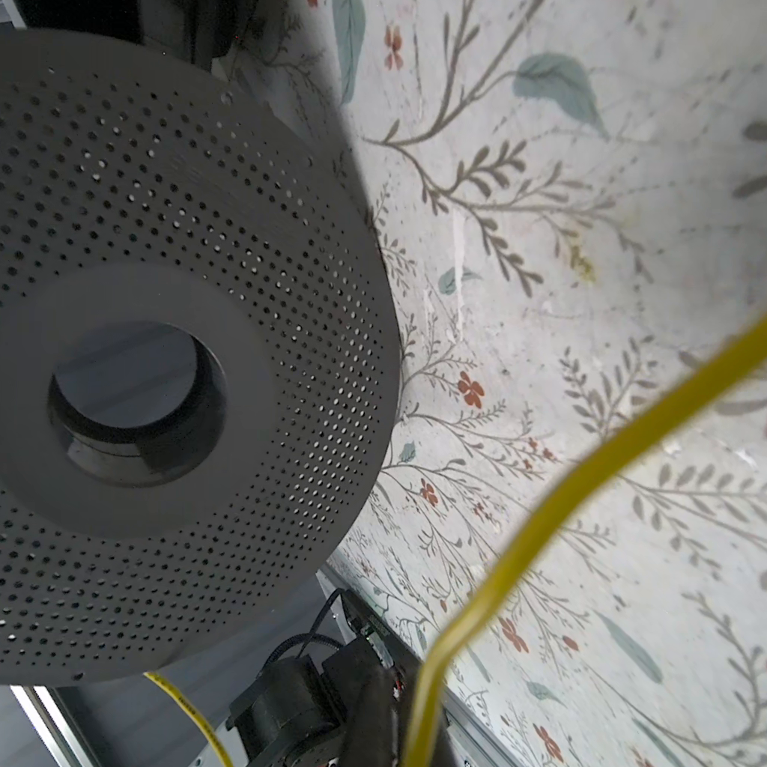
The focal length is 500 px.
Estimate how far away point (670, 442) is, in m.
0.117
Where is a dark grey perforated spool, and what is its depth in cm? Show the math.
Pixel: (17, 190)
Opposite edges: (52, 32), (52, 682)
Size in the image = 682 - 32 = 650 px
Actual size ~ 19.2 cm
Depth = focal length * actual size / size in the image = 500 * 19.2 / 650 = 14.8 cm
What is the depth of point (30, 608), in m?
0.168
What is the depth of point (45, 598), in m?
0.170
